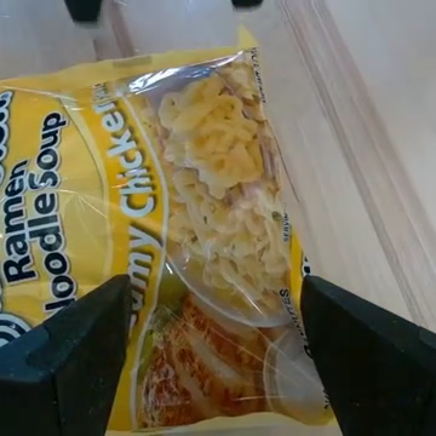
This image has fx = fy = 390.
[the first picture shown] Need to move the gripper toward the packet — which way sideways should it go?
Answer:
Left.
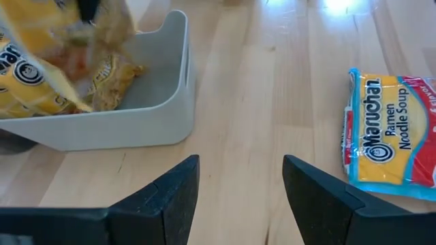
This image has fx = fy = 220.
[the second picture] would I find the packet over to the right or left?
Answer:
Right.
